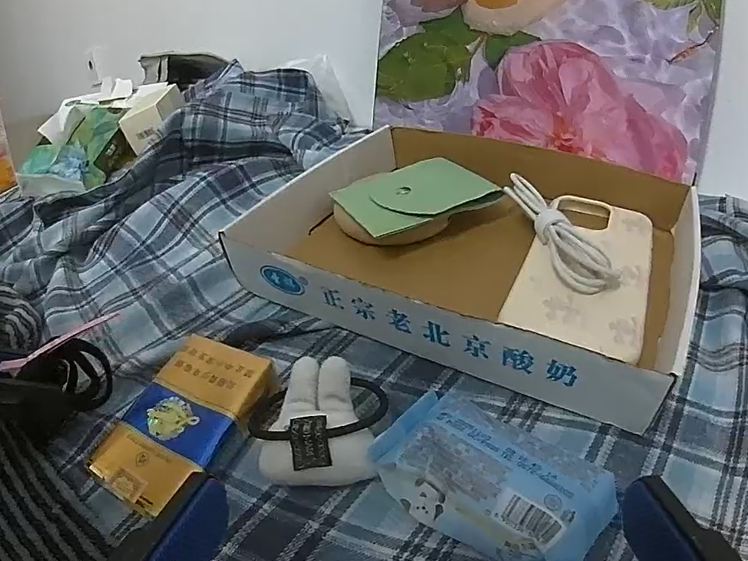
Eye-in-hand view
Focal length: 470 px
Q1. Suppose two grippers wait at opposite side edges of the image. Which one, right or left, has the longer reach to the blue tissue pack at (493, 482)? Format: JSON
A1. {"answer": "left"}

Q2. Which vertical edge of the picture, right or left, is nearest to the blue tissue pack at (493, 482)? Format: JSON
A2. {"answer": "right"}

